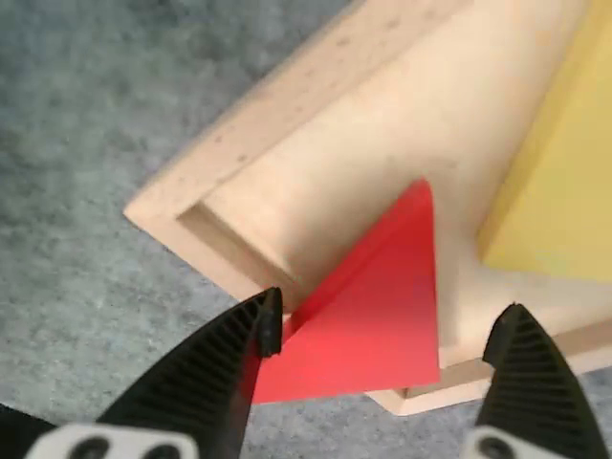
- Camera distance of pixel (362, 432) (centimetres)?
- 18.5 cm
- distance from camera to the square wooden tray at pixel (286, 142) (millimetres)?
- 98 mm
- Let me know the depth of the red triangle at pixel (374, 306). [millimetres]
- 116 mm
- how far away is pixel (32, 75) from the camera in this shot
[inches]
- 3.7 in
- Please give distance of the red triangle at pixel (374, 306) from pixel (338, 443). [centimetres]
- 10.6 cm
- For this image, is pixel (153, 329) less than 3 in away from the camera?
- no
